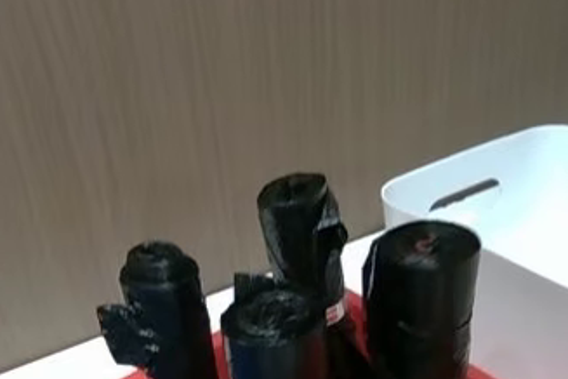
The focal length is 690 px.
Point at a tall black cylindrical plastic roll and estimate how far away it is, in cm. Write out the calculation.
Location: (422, 263)
Endpoints: (370, 356), (467, 367)
Size in the image = √((467 − 370)² + (367 − 356)²) = 98 px
True size ≈ 4.6 cm
Distance = focal length × true size / size in the image = 690 × 4.6 / 98 = 32.4 cm
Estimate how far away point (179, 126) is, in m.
0.530
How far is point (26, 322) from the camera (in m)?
0.542
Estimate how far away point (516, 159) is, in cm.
53.8
